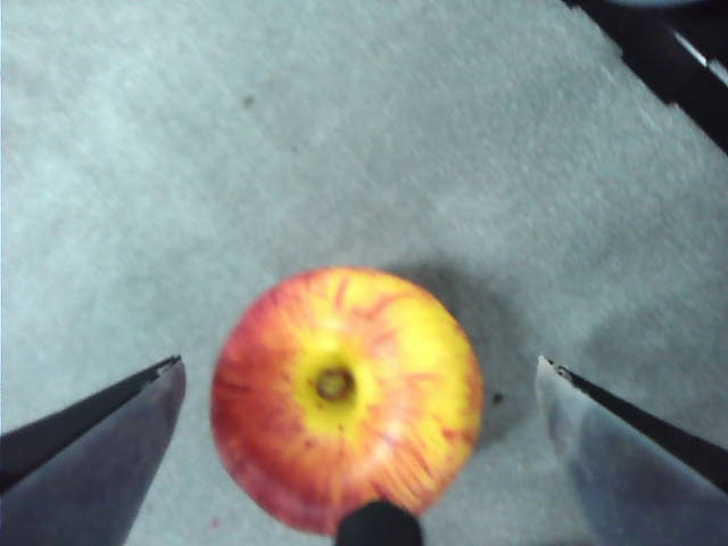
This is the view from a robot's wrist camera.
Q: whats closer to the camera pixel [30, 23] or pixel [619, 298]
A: pixel [619, 298]
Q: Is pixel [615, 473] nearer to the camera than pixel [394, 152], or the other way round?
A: pixel [615, 473]
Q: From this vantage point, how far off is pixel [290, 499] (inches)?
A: 4.6 in
